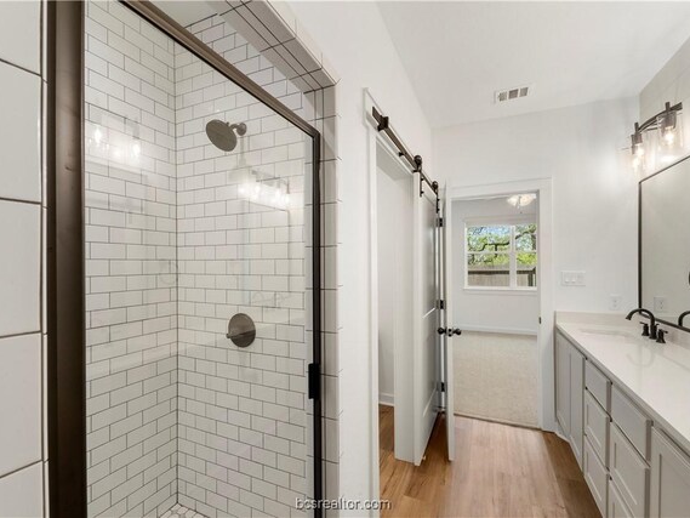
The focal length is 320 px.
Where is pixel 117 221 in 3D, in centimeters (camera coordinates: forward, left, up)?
(75, 53, 9)

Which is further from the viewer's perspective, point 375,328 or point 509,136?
point 509,136

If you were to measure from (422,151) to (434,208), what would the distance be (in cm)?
50

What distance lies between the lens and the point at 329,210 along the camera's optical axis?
1.10 meters

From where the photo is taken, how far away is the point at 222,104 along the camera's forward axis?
3.08ft

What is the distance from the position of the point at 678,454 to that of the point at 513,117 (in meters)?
2.67

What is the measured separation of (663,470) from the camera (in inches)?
45.5

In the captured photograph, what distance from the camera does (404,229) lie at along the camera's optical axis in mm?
2348

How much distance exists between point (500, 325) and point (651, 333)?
13.6 feet

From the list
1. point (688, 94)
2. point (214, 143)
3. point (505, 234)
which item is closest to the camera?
point (214, 143)

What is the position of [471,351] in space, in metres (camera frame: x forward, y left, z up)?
(4.95, -1.94, -1.42)

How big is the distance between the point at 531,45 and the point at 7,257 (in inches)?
98.1

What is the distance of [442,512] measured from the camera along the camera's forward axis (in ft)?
6.09

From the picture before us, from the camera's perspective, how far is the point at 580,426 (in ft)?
6.89

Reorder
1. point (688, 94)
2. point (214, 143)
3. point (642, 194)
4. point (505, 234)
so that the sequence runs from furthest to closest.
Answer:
point (505, 234) → point (642, 194) → point (688, 94) → point (214, 143)

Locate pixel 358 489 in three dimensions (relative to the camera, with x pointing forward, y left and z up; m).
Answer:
(1.27, -0.05, -0.91)

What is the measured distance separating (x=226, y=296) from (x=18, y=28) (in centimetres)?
73

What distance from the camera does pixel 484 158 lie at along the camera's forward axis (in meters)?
2.95

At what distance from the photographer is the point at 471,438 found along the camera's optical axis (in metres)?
2.61

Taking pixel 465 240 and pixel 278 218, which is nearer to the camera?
pixel 278 218

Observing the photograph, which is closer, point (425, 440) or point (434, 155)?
point (425, 440)

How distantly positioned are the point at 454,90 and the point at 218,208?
2172 mm

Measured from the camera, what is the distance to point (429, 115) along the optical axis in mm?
2850
